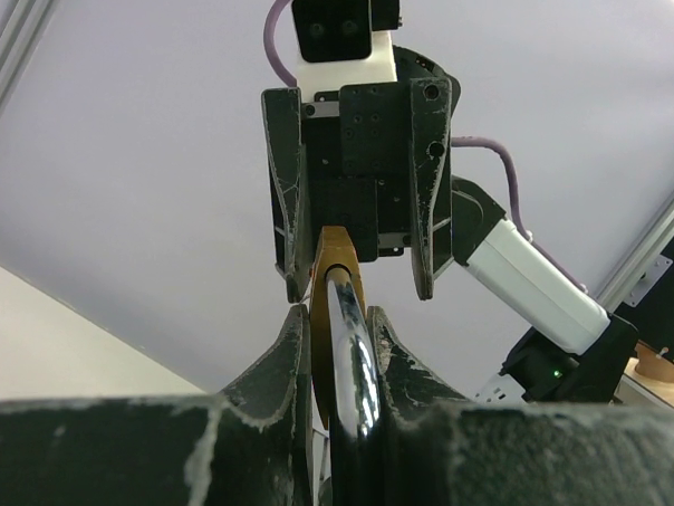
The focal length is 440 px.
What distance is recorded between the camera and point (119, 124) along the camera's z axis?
28.41 inches

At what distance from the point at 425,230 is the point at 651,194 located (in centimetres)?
70.7

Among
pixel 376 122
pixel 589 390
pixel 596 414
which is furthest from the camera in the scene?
pixel 589 390

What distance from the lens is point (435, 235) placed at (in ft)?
0.764

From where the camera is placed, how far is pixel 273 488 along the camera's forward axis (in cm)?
5.5

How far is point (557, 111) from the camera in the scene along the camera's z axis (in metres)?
0.689

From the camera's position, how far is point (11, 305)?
0.623 m

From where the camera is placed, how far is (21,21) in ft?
2.252

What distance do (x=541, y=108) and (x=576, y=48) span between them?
0.341 ft

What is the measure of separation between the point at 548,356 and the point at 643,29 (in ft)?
1.869

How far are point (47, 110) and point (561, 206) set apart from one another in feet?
2.833

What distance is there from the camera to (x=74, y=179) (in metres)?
0.739

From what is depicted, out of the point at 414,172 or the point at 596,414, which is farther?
the point at 414,172

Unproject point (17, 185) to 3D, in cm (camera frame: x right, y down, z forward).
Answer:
(-54.1, -11.3, 74.5)

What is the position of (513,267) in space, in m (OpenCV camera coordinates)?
(0.158, 0.013, 0.383)

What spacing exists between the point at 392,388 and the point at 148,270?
0.756 meters

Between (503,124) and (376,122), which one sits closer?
(376,122)

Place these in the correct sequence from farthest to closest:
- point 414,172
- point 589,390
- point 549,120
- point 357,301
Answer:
point 549,120 > point 589,390 > point 414,172 > point 357,301

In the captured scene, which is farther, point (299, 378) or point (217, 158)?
point (217, 158)

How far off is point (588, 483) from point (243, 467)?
0.030 m

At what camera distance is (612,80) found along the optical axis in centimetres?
67.8

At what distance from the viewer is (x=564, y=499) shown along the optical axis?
0.029m

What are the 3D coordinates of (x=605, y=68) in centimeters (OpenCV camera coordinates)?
(42.6, -29.3, 67.6)
